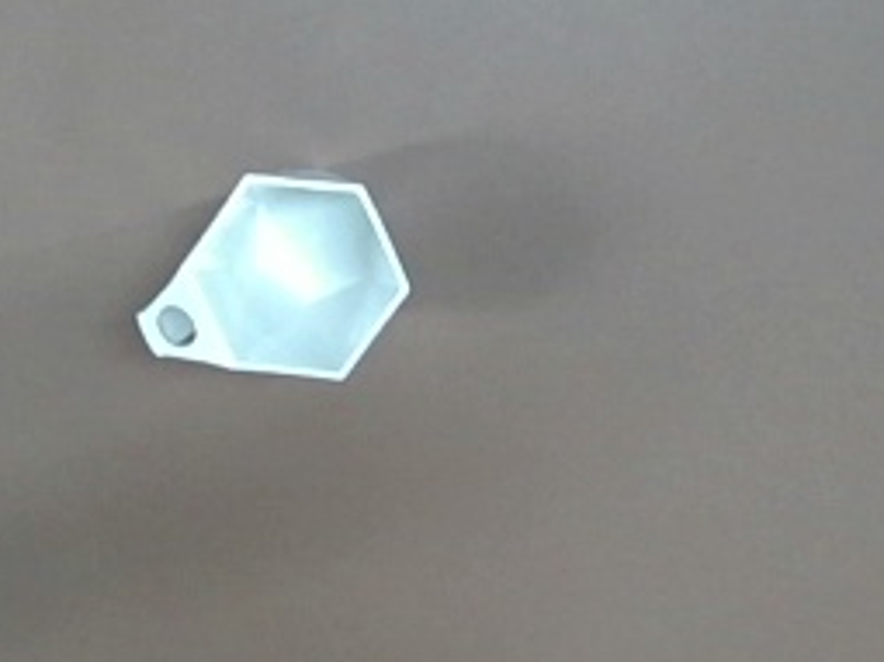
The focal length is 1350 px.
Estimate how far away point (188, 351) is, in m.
0.56
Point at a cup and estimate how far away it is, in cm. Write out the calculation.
Location: (289, 282)
Opposite edges: (181, 263), (408, 289)
Size in pixels = √((408 − 181)² + (289 − 263)²) = 228 px
Real size ≈ 10.1 cm
Distance from the camera = focal length × real size ÷ size in pixels = 1350 × 10.1 ÷ 228 = 59.8 cm
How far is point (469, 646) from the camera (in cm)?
63.7
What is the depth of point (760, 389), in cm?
61.1
